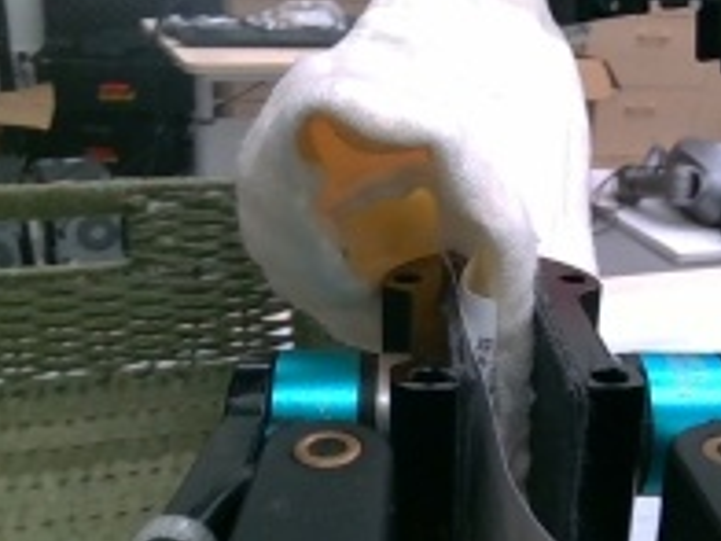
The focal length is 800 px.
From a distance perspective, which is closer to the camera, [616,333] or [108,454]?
[108,454]

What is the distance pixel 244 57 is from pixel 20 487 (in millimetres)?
1313

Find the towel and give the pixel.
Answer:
(435,156)

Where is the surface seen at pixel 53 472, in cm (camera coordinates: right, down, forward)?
(-14.7, 9.7, 38.9)

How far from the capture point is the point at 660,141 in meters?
3.124

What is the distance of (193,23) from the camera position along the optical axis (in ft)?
5.653

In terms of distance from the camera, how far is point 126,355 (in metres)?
0.465

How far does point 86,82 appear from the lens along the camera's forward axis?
271.1 centimetres

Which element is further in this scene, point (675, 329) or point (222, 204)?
point (675, 329)

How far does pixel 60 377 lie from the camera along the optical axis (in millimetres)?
461

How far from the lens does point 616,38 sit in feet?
9.489

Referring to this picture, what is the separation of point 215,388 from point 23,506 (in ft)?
0.408

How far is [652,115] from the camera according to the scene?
3.067 metres

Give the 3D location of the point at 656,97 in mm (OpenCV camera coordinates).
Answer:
(1149, -669, 3040)

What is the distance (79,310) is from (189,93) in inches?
96.43

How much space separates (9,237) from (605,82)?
243.1 centimetres

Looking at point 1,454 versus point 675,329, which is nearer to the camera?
point 1,454

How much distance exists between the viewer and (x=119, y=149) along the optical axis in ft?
9.274
